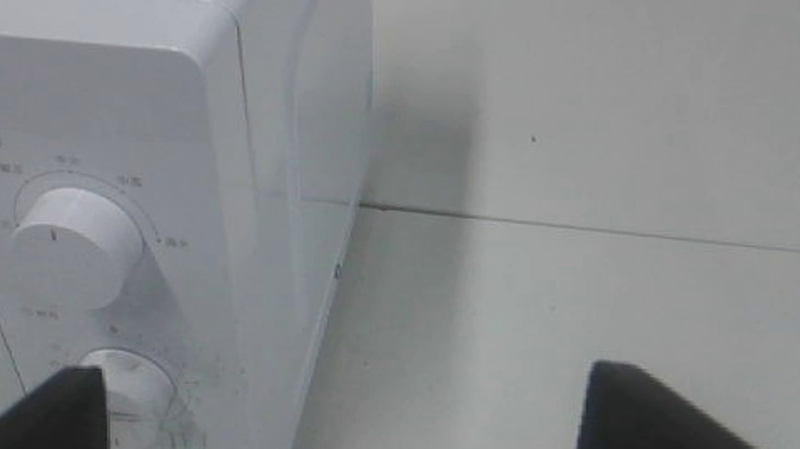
Q: For alignment with the white microwave at 92,49, what lateral step should the arm take?
(A) right by 7 cm (B) left by 7 cm
A: (B) left by 7 cm
Q: Tool tip moves 20 cm along its heading. Still short of the white microwave at 92,49 afterwards?
(A) Yes (B) No
A: (B) No
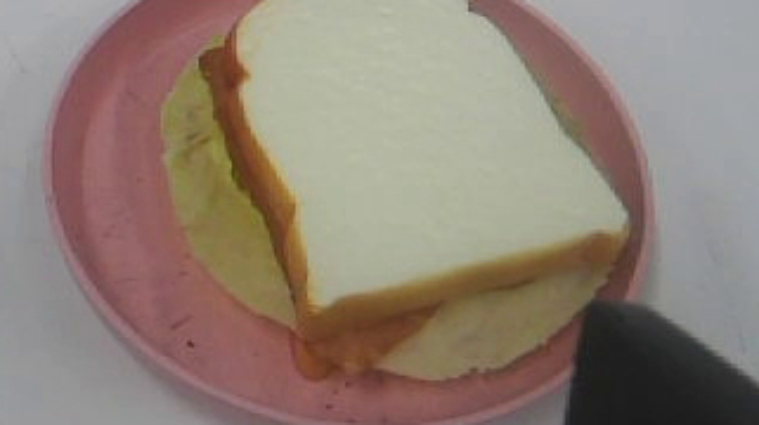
Q: For alignment with the pink plate at 133,265, what lateral step should the arm take?
(A) left by 3 cm (B) right by 3 cm
A: (A) left by 3 cm
Q: Tool tip moves 32 cm along its heading. Still short of the pink plate at 133,265 afterwards?
(A) Yes (B) No
A: (B) No
